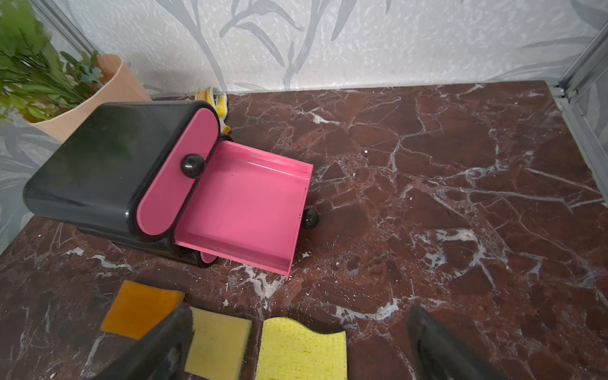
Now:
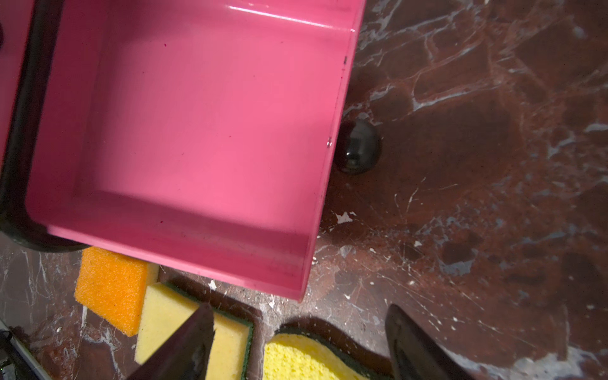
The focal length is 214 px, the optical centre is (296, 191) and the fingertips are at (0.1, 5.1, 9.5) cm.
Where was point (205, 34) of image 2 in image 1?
[251, 173]
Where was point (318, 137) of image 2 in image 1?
[294, 214]
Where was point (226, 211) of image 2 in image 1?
[253, 244]
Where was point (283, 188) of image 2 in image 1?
[280, 235]
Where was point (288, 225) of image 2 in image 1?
[280, 253]
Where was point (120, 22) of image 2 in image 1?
[216, 164]
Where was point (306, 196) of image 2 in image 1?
[289, 239]
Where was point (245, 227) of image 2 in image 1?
[261, 252]
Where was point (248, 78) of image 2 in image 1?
[267, 190]
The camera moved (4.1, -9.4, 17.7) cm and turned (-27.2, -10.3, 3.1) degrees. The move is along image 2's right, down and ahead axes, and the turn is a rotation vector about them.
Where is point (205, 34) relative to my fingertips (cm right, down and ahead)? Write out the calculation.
Match in image 1: (251, 173)
Lens distortion: small
Corrected for the turn = (251, 173) rotated by (27.2, 10.3, -3.1) degrees = (283, 61)
Shift in x = 283 - 205 = 78 px
Pixels from centre = 283 - 296 = -13 px
Depth = (focal length · move right - pixels from centre · move ahead) / shift = (214 · 4.1 - (-13) · 17.7) / 78 = (877.4 - (-230.1)) / 78 = 1107.5 / 78 = 14.2 cm
Right of the camera ≈ -6.1 cm
Down from the camera ≈ -9.8 cm
Offset = (right, down, depth) - fingertips = (-6.1, -9.8, 14.2) - (0.1, 5.1, 9.5) = (-6.2, -14.9, 4.7) cm
Between the fingers? no
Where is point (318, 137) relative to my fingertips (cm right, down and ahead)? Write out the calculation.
Match in image 1: (294, 214)
Lens distortion: small, but non-square pixels can throw off triangulation
Estimated depth ≈ 14.5 cm
Right of the camera ≈ 1.4 cm
Down from the camera ≈ -3.4 cm
Offset = (right, down, depth) - fingertips = (1.4, -3.4, 14.5) - (0.1, 5.1, 9.5) = (1.3, -8.5, 5.0) cm
Between the fingers? no
